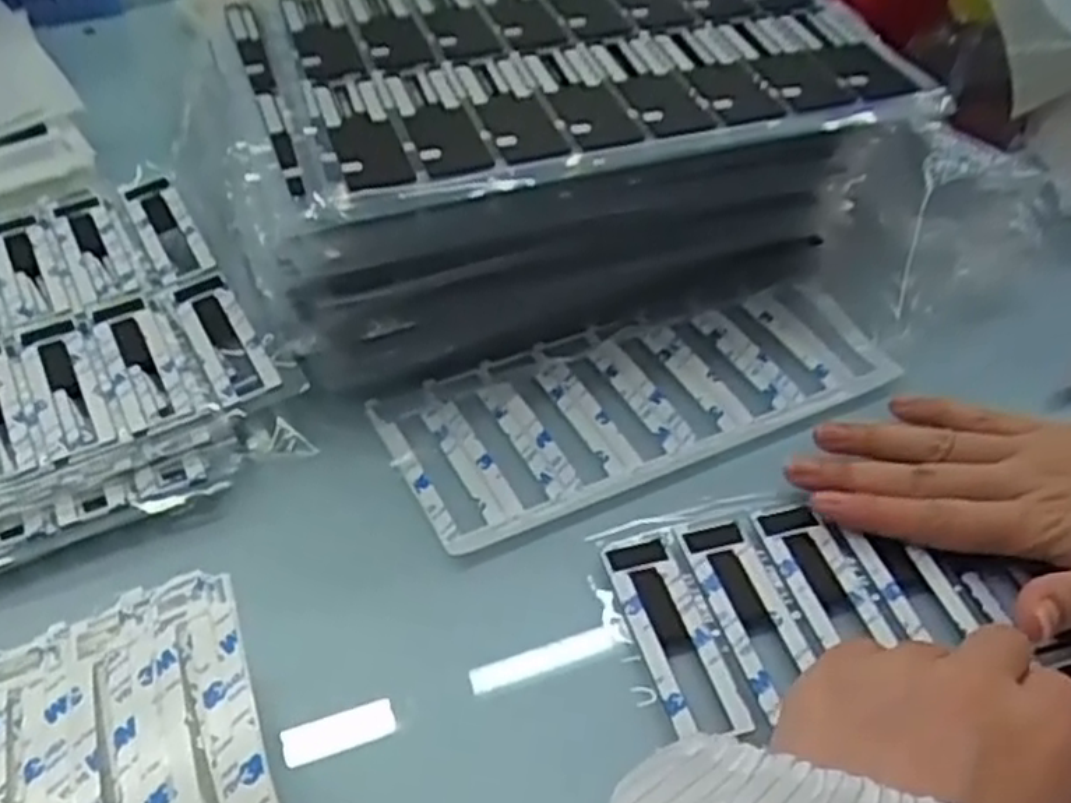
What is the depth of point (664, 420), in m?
0.430
